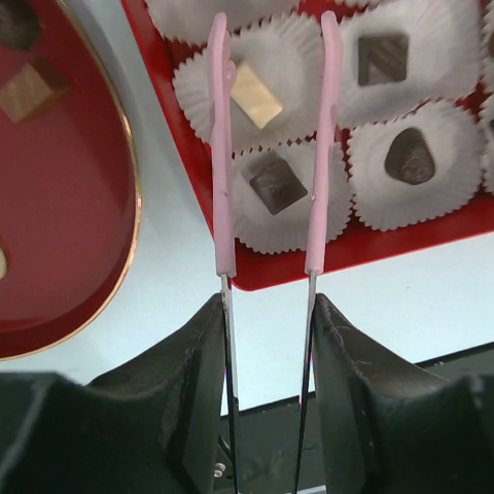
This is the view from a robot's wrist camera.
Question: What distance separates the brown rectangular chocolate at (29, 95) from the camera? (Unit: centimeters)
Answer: Roughly 22.5 centimeters

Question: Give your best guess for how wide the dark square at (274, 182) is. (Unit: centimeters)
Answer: Roughly 2.5 centimeters

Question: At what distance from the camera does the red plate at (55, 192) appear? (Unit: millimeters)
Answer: Roughly 267 millimeters

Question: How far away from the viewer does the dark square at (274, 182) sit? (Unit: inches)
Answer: Roughly 9.8 inches

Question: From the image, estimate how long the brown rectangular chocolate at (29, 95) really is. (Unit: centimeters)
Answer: Roughly 3.7 centimeters

